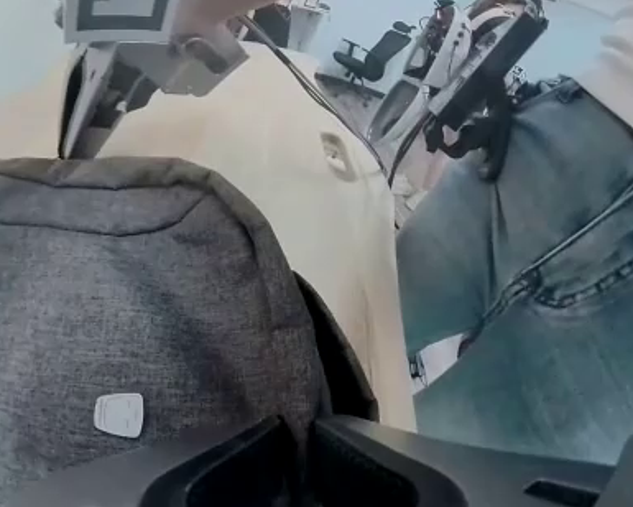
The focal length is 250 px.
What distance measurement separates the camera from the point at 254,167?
0.248 meters

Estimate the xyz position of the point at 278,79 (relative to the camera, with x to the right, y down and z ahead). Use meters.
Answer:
(-0.069, -0.361, 0.469)

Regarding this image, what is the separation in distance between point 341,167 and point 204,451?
296mm

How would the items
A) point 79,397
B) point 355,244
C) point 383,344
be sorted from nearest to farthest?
point 79,397, point 383,344, point 355,244

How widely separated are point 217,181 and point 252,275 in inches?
2.97

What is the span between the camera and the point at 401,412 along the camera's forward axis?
135mm

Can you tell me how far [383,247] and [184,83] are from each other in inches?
8.55

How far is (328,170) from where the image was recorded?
0.927ft

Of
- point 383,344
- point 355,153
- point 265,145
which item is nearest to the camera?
point 383,344

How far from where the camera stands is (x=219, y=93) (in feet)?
1.161

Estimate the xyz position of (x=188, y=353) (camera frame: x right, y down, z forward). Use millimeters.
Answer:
(-64, 49, 106)

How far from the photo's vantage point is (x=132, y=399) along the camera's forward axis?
0.281 feet

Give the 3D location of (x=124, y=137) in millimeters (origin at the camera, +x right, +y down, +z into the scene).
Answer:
(-209, -140, 225)

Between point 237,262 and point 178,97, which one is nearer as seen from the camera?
point 237,262

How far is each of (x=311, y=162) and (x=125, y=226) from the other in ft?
0.689

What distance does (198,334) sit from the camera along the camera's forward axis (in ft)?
0.372

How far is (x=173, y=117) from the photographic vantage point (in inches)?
10.74

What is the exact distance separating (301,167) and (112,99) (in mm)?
188

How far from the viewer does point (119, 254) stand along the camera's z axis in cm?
12.0

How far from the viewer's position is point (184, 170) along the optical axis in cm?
16.3

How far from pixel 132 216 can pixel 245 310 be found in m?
0.098

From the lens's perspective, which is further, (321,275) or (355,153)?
(355,153)

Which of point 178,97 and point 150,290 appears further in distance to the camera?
point 178,97
